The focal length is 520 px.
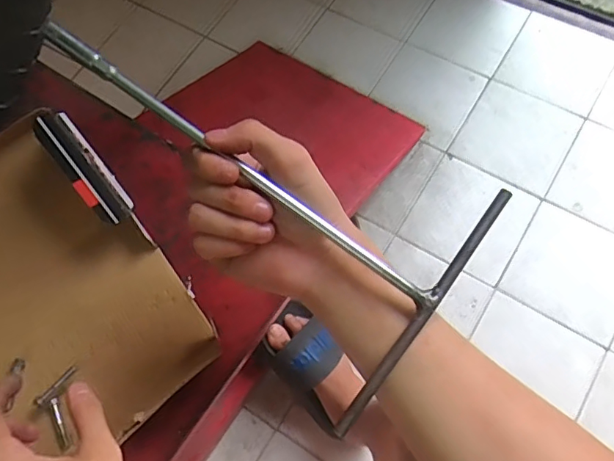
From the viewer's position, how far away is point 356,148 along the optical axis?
35.93 inches

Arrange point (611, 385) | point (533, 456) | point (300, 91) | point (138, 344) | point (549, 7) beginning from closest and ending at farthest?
point (533, 456), point (138, 344), point (611, 385), point (300, 91), point (549, 7)

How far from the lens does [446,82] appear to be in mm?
1021

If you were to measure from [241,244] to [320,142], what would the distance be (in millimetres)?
602

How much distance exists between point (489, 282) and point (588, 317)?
0.175m

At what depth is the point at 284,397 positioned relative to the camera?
2.768ft

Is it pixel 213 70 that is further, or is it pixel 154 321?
pixel 213 70

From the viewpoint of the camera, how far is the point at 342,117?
3.101ft

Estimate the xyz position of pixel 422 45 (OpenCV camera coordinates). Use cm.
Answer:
(23.5, -37.5, 104.5)

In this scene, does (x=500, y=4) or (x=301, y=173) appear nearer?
(x=301, y=173)

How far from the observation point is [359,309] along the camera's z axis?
1.009ft

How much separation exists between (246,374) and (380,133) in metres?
0.487

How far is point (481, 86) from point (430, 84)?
0.319ft

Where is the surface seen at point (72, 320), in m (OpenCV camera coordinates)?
(-0.206, 0.079, 0.454)

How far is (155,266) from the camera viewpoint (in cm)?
45.5

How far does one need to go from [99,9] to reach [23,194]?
2.686ft

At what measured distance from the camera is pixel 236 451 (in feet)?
2.726

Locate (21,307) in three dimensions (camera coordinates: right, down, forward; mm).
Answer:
(-251, 68, 454)

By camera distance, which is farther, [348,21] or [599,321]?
[348,21]

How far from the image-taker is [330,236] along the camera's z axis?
30.3cm

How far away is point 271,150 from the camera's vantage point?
0.972 ft

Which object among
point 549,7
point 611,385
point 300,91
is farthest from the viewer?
point 549,7

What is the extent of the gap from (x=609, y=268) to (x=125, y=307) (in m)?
0.801
